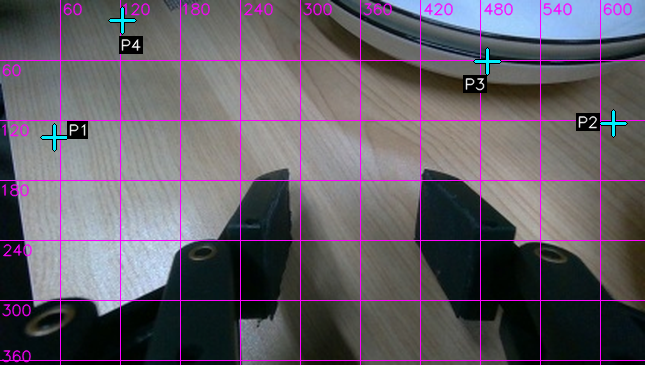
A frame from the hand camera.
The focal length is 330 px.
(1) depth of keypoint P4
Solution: About 170 mm.
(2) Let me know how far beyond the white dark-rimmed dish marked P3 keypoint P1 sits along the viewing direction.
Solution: About 25 mm.
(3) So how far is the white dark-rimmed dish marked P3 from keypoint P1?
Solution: About 165 mm.
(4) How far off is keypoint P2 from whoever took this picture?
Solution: About 134 mm.
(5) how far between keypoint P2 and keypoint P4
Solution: About 233 mm.
